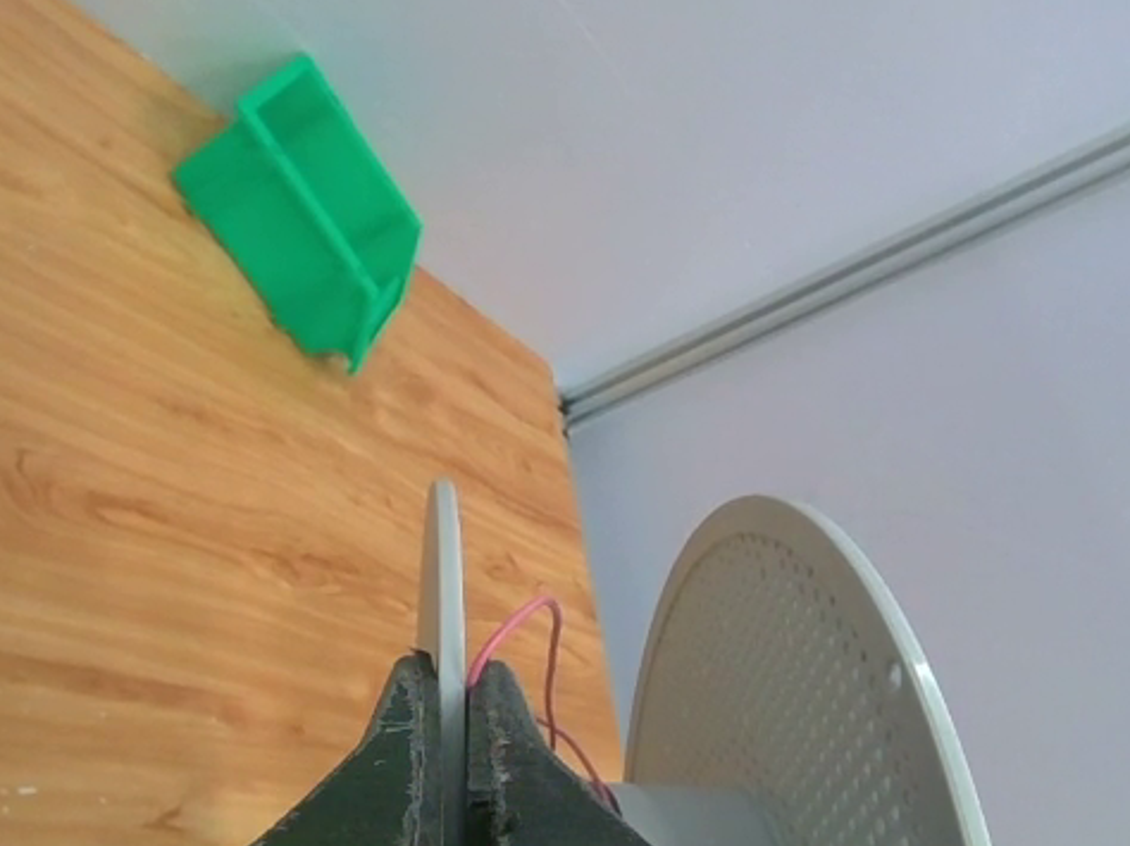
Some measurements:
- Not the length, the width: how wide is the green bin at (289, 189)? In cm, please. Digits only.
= 15.0
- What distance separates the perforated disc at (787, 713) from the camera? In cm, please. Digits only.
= 17.2
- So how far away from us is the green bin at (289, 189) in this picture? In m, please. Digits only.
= 0.636
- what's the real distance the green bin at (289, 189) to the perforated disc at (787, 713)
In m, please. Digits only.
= 0.555
